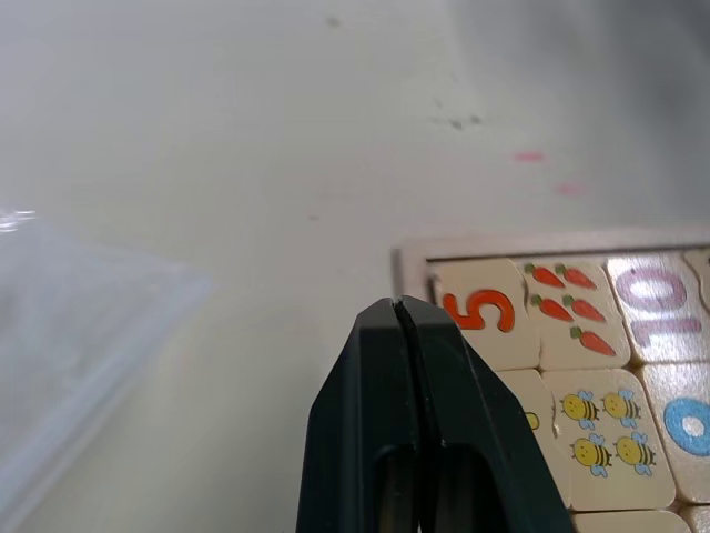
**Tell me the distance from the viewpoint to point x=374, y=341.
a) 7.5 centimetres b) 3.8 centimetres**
a) 7.5 centimetres

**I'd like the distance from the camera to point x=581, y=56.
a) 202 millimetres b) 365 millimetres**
a) 202 millimetres

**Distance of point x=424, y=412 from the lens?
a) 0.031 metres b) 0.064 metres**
b) 0.064 metres

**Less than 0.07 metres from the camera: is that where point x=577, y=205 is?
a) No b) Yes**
a) No

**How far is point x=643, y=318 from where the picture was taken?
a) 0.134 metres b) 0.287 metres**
a) 0.134 metres

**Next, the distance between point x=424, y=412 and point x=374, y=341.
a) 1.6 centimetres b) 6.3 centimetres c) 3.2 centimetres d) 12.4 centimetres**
a) 1.6 centimetres

